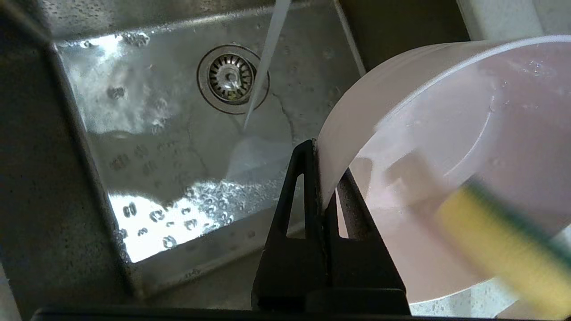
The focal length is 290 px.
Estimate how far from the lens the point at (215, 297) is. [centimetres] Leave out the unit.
35.3
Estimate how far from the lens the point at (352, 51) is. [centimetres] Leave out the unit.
53.5
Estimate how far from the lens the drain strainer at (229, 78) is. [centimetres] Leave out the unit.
48.3
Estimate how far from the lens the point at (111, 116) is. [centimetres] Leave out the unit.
43.0
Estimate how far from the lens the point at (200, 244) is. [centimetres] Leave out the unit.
43.7
